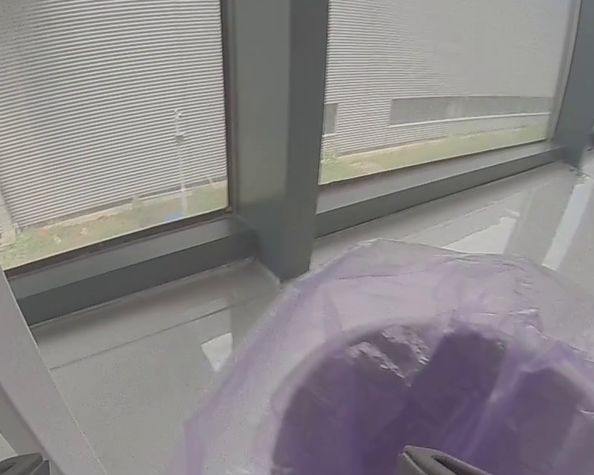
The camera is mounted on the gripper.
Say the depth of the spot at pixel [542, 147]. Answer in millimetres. 1340 mm.
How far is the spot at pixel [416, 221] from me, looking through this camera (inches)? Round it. 35 in.
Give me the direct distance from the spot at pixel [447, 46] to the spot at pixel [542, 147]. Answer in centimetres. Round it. 73 cm.
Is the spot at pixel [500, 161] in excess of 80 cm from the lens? Yes.
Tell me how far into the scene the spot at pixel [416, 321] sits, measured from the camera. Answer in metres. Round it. 0.24 m.
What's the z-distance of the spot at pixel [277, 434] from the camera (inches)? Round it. 7 in.
